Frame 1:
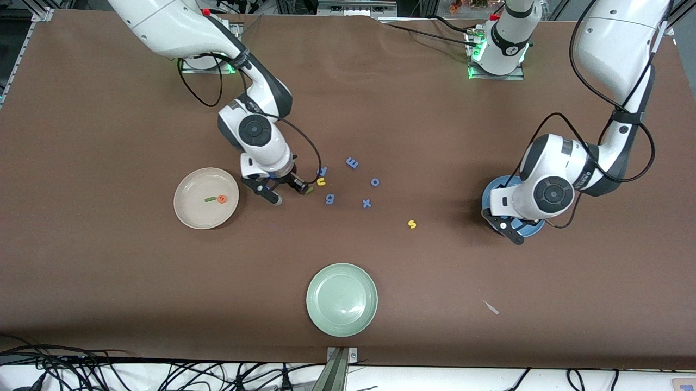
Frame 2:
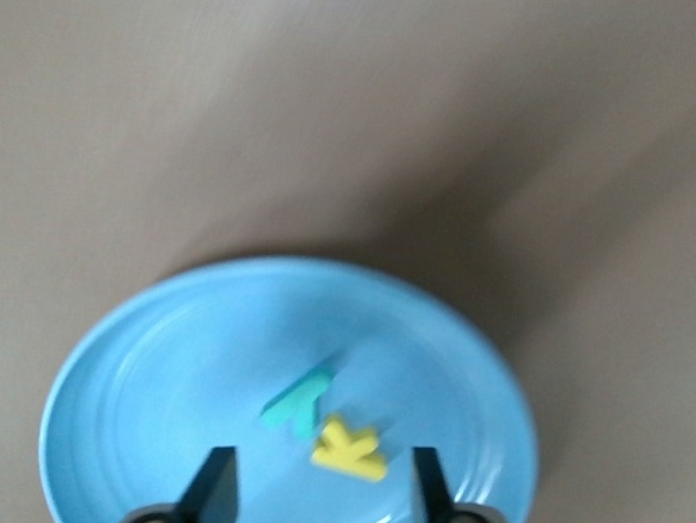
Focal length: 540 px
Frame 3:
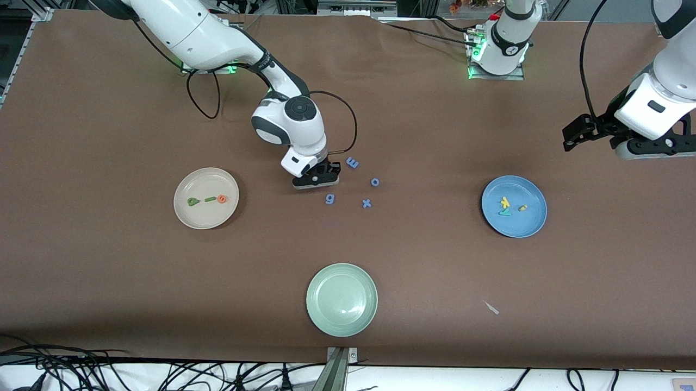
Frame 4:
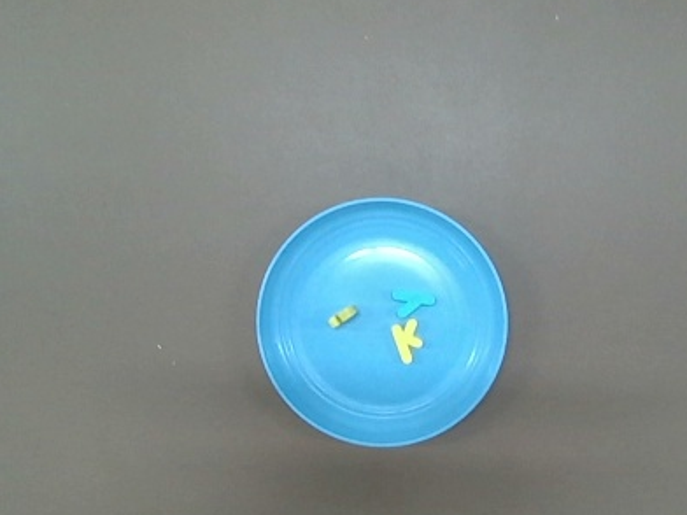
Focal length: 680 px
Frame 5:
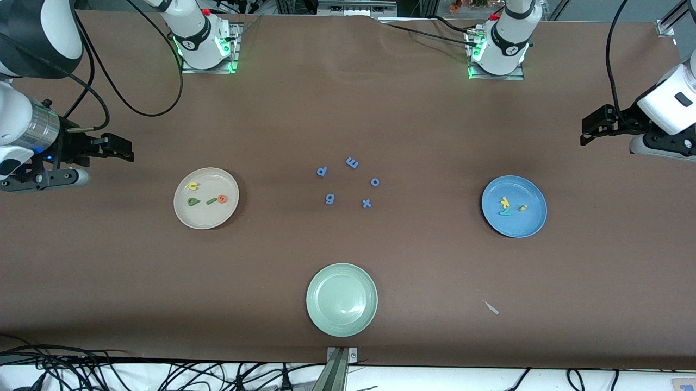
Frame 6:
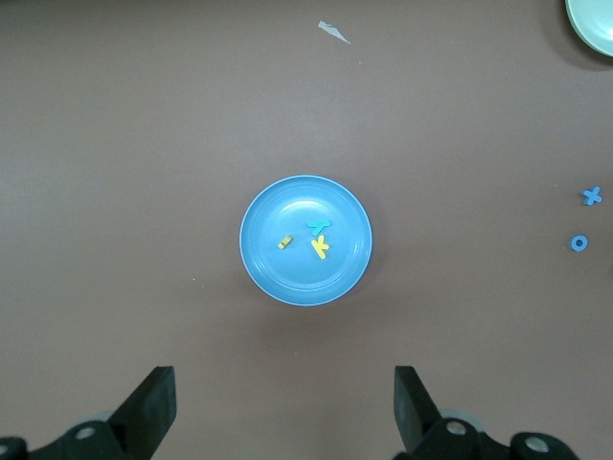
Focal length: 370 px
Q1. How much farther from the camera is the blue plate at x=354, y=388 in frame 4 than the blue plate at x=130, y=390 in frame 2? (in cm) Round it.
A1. 33 cm

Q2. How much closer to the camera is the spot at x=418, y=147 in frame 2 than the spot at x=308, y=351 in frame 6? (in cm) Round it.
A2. 41 cm

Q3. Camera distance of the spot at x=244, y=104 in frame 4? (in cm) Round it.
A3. 56 cm

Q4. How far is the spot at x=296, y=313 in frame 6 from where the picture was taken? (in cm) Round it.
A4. 59 cm

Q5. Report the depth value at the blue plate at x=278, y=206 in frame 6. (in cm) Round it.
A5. 56 cm

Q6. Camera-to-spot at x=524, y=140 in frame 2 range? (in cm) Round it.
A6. 19 cm

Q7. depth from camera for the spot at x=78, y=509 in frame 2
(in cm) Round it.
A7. 23 cm

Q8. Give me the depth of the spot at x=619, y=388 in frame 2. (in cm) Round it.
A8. 23 cm

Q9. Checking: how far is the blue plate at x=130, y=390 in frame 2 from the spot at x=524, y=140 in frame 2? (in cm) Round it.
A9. 18 cm

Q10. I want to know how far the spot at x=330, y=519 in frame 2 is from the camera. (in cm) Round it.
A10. 24 cm

